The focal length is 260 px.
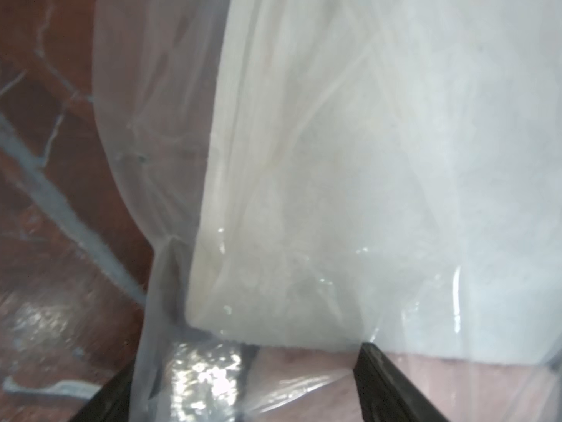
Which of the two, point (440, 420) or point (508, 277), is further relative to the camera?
point (508, 277)

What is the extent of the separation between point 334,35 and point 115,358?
124 millimetres

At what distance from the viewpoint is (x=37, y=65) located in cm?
7.5

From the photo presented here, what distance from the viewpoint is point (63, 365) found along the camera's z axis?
3.35 inches

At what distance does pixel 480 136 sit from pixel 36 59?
141mm

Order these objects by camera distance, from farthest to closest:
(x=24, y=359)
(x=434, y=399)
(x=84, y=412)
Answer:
(x=434, y=399)
(x=24, y=359)
(x=84, y=412)

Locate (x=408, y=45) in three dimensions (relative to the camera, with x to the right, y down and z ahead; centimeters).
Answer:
(3.5, -4.3, 7.5)

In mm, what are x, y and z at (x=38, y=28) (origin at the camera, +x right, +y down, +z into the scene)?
(-76, -54, 74)

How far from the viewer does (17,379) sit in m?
0.080

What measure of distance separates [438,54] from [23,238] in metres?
0.139

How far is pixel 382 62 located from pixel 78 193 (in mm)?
103

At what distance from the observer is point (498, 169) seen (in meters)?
0.089

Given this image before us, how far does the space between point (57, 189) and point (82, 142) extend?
1.7 centimetres

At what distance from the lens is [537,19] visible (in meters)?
0.084

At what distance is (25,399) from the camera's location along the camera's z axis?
0.268 feet

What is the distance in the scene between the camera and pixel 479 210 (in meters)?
0.090

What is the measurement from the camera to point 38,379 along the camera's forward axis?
83 mm

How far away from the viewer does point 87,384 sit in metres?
0.088

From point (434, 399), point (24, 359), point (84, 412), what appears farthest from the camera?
point (434, 399)

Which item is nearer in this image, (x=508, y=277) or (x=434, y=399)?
(x=508, y=277)

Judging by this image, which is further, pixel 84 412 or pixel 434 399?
pixel 434 399

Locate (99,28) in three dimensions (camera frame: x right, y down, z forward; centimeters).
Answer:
(-6.0, -5.7, 8.0)

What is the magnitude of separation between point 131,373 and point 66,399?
0.039 m
